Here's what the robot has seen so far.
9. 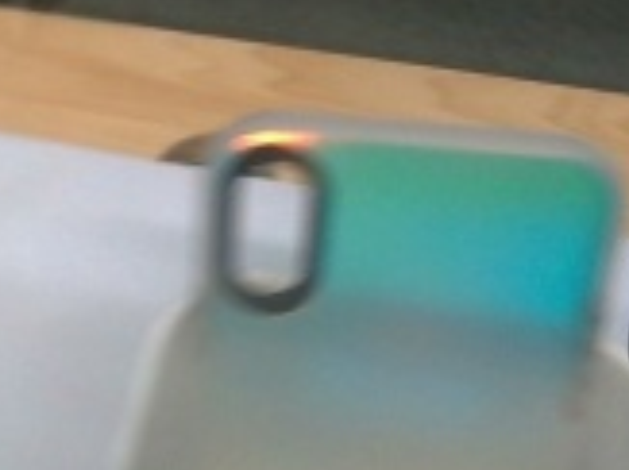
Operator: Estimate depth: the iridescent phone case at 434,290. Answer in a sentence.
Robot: That's 15.5 cm.
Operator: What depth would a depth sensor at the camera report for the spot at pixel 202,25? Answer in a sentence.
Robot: I'd estimate 136.2 cm.
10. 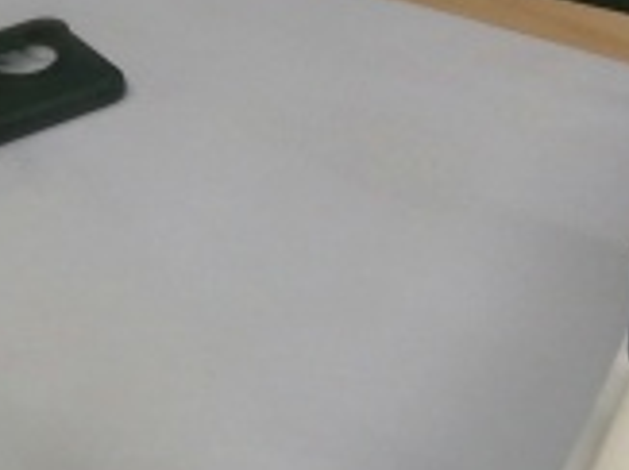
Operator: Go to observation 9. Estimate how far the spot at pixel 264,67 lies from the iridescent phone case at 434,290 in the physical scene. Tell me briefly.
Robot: Approximately 24.3 cm.
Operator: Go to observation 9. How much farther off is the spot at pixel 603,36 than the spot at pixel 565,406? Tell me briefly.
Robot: Roughly 125.2 cm.
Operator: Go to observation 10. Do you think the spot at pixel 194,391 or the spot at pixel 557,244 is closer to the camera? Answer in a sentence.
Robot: The spot at pixel 194,391 is closest.
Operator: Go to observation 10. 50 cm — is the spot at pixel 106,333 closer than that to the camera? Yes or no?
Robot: yes
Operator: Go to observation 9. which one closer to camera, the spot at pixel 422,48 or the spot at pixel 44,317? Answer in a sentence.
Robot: It's the spot at pixel 44,317.
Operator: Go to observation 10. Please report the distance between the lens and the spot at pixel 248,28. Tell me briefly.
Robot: Estimated at 42.5 cm.
